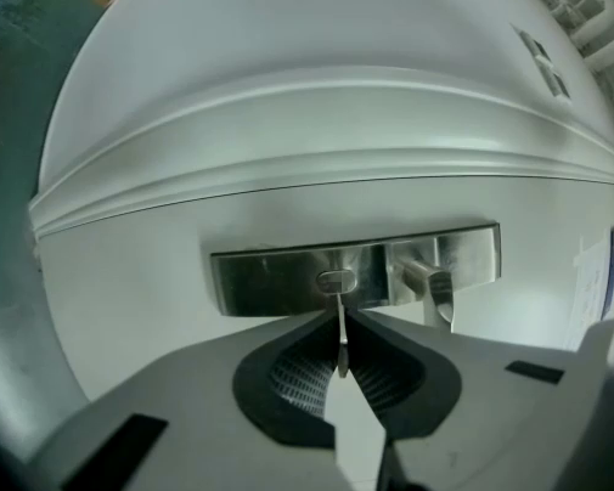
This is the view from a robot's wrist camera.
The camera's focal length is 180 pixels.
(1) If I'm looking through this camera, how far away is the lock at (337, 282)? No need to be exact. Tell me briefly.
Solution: Maybe 16 cm.
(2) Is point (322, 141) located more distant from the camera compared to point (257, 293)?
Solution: no
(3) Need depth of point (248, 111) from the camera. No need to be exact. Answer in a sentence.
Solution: It's 14 cm away.
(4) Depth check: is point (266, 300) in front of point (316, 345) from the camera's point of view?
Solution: no
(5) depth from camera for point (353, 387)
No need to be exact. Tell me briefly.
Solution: Somewhere near 19 cm.
